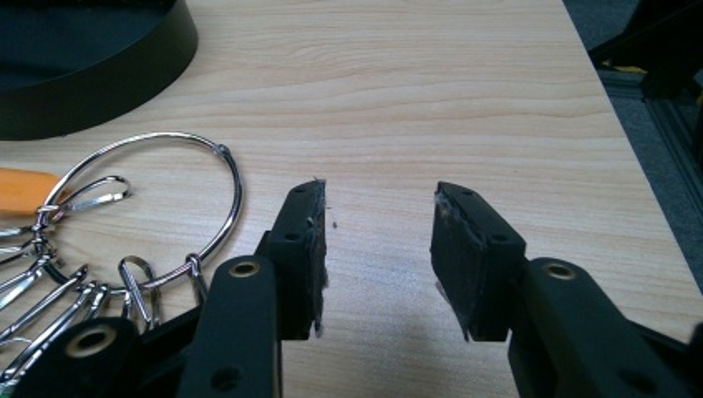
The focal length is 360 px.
**what is distance of the surface at <103, 236> to the camera
Measure in inches. A rough figure will do.**
6

**Between the surface at <199, 100> and the surface at <496, 224>, which is further from where the shot was taken?**
surface at <199, 100>

**Let me check the distance from the surface at <48, 309> to the surface at <387, 204>. Measure in inches. A rough figure will do.**
5

**So how far away from us is the surface at <576, 231> in this picture? Measure in inches. A rough figure will do.**
6

